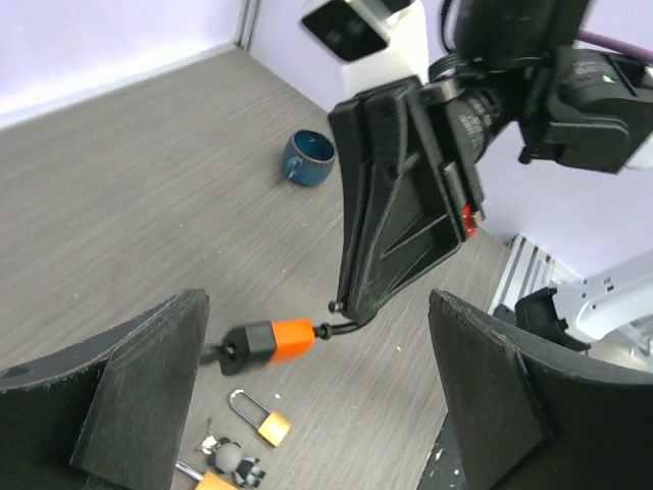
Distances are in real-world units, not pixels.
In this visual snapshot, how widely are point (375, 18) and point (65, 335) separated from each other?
0.425 metres

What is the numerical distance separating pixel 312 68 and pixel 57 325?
67.0 cm

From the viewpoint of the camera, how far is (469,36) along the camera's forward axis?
0.243 meters

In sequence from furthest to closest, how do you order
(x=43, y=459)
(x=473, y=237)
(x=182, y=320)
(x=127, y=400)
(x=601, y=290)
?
(x=473, y=237), (x=601, y=290), (x=182, y=320), (x=127, y=400), (x=43, y=459)

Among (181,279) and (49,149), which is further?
(49,149)

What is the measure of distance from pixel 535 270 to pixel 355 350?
444mm

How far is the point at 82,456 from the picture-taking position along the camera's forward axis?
7.0cm

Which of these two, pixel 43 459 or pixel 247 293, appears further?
pixel 247 293

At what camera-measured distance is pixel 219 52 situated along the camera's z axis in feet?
2.703

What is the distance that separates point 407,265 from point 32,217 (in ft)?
1.555

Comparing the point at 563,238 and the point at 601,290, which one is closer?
the point at 601,290

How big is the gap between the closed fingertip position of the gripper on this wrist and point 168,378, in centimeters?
5.9

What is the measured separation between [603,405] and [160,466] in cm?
10.3

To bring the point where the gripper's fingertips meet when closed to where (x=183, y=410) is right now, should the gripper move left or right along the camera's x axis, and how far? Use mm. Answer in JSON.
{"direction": "left", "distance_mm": 41}

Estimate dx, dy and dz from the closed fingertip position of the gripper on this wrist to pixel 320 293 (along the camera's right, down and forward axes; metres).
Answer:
(-0.006, 0.047, 0.415)

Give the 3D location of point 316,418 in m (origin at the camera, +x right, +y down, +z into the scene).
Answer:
(-0.012, 0.198, 0.462)

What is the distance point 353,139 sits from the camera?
8.96 inches

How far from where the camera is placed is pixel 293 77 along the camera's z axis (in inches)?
34.41

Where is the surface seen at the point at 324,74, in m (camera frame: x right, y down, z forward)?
(-0.005, -0.360, 0.830)

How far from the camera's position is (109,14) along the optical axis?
0.595 m

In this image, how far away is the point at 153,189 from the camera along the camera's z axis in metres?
0.566

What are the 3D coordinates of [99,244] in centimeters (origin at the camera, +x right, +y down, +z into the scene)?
(-28.1, -0.3, 49.0)

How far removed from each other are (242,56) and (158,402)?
870 mm

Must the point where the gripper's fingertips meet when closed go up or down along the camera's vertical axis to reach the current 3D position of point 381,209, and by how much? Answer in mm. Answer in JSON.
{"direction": "up", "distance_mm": 38}

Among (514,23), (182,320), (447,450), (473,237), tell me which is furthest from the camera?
(473,237)

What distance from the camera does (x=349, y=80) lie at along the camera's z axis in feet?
0.786

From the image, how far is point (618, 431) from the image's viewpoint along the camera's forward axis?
56 mm
